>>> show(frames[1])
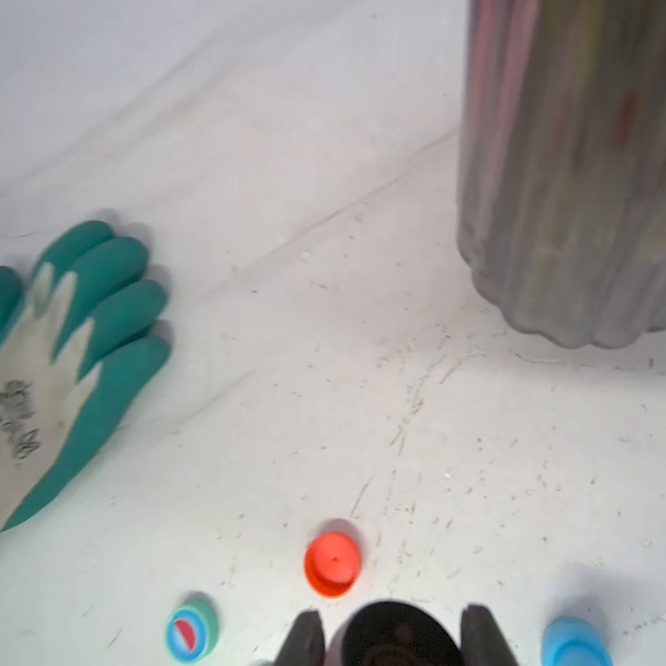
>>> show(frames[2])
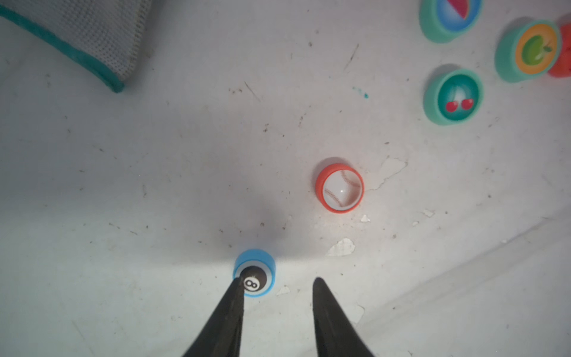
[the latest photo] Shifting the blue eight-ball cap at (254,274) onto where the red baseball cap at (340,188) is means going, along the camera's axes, 48 mm to the right, 46 mm up and 3 mm back.
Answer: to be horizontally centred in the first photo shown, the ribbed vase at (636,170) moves left.
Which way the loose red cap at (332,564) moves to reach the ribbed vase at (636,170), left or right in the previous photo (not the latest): right.
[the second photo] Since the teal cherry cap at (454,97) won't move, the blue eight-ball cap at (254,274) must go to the right in the image to meet it.
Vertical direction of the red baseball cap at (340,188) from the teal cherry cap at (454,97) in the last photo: down
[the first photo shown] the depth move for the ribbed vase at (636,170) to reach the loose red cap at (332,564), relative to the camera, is farther
